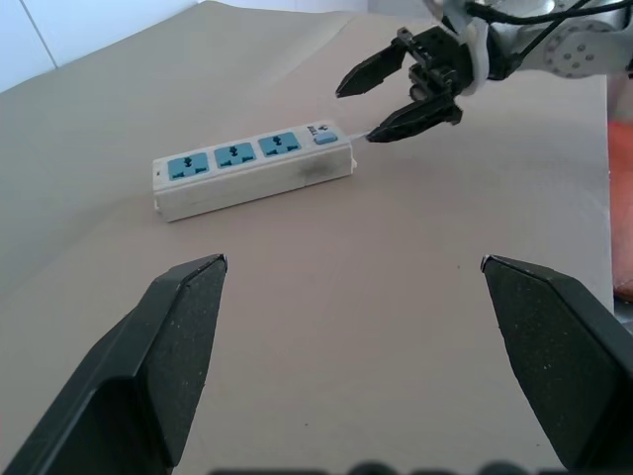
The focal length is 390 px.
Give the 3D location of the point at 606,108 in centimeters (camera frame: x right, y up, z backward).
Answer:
(33.2, 15.0, -44.2)

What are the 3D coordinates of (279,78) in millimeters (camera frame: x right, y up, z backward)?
(-54, 233, -566)

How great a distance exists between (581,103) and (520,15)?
20.9 centimetres

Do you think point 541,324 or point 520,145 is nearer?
point 541,324

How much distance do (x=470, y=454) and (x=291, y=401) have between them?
0.097m

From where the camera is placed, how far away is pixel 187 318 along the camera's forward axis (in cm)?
7.6

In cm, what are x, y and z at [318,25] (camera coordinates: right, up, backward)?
(0.4, 41.3, -74.9)

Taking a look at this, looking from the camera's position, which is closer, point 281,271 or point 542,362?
point 542,362

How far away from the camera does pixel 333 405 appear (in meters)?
0.219

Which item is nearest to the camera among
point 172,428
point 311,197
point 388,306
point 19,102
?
point 172,428

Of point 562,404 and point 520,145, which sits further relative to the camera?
point 520,145

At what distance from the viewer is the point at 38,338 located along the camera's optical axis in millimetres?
270

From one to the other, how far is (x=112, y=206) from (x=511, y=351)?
0.380 metres

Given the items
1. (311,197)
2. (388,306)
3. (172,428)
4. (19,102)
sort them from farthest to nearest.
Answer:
(19,102), (311,197), (388,306), (172,428)

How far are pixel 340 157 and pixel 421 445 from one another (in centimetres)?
24.7

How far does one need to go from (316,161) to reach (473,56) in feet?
0.516

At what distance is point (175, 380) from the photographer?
2.73 inches

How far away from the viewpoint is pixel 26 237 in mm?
352

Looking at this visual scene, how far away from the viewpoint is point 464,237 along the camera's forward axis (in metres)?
0.309

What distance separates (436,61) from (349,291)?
211 millimetres

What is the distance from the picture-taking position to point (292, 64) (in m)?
0.604

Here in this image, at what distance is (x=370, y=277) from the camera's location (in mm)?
286

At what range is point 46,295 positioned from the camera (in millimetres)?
300
